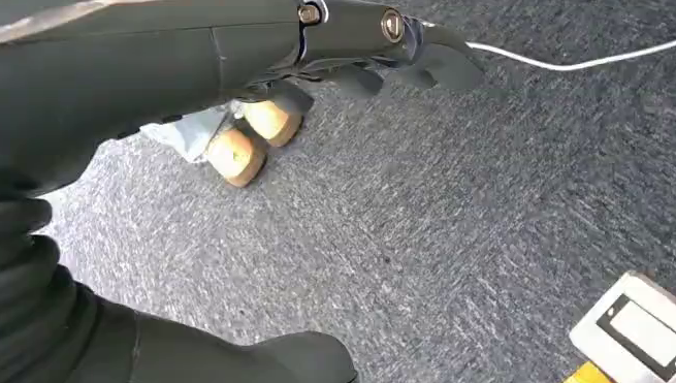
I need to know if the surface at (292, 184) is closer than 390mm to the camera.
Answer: No
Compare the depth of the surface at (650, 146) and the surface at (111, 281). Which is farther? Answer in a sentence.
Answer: The farther one is the surface at (111, 281).
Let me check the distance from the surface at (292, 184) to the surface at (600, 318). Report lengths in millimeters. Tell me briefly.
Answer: ~576mm
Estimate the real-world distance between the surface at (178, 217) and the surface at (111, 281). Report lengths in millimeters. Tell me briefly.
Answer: roughly 236mm
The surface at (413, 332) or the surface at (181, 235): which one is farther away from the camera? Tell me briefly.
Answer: Looks like the surface at (181, 235).
